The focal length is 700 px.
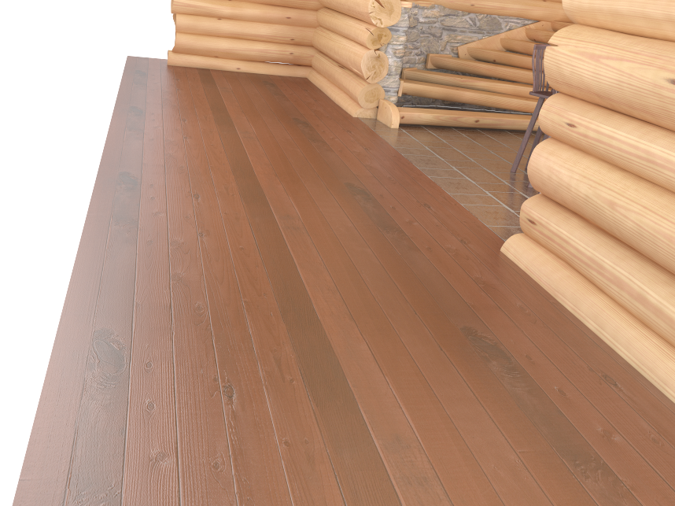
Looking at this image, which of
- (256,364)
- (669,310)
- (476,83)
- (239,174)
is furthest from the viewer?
(476,83)

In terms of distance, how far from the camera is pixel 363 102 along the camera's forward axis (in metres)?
9.08

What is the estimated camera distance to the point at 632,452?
303cm

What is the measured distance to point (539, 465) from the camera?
2869 mm

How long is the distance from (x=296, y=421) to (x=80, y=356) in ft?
3.46

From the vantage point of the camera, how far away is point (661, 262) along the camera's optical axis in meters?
3.70

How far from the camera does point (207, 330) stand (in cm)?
353

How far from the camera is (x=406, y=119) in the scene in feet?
29.1

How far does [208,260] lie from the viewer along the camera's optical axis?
4340 millimetres

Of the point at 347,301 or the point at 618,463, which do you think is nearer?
the point at 618,463

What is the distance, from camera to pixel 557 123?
462 cm

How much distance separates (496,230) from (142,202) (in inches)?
108

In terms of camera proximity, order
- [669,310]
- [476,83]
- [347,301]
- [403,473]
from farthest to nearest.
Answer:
[476,83]
[347,301]
[669,310]
[403,473]

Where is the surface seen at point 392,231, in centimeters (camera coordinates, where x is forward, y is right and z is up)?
(524, 42, 16)

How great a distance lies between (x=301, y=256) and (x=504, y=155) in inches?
170

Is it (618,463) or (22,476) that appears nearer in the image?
(22,476)

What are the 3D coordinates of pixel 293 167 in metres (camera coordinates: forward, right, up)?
(6.55, -0.41, 0.81)

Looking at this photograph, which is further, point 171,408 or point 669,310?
point 669,310

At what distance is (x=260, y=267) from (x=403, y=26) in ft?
18.2

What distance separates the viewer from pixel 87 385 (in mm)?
2984

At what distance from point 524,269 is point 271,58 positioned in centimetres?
794

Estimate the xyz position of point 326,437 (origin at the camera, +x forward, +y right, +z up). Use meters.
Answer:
(2.86, -0.04, -0.75)

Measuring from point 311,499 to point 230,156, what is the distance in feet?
15.0
